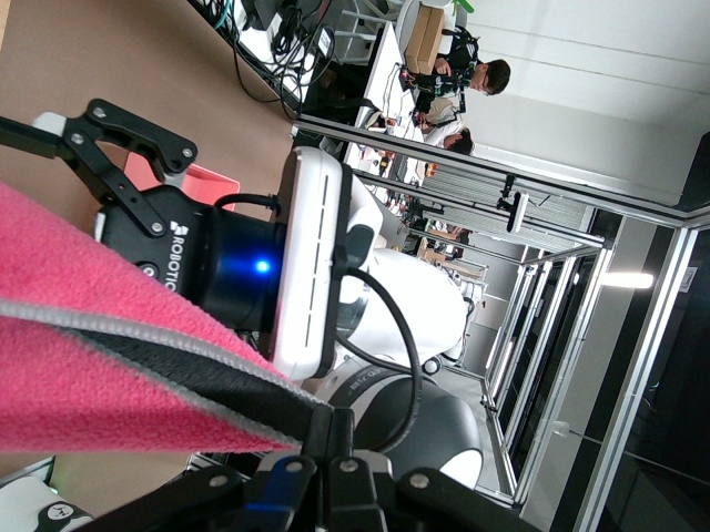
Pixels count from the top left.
The camera is separated from the point at x=39, y=396 by 14.5 cm.
Of the two, the point at x=6, y=241 and the point at x=320, y=61, the one nearest the camera is the point at x=6, y=241.
Seen from the camera, the point at x=350, y=170 lies at a depth of 24.2 cm.
From where the picture was taken, the point at x=105, y=50 is about 66.7 cm away.
Going straight from the point at x=39, y=396 to the point at x=579, y=198 covers 114.7 cm.
Out of the point at x=579, y=198 and the point at x=158, y=341, the one further from the camera is the point at x=579, y=198.
From the point at x=6, y=241 to the point at x=105, y=50 it is 67.2 cm.
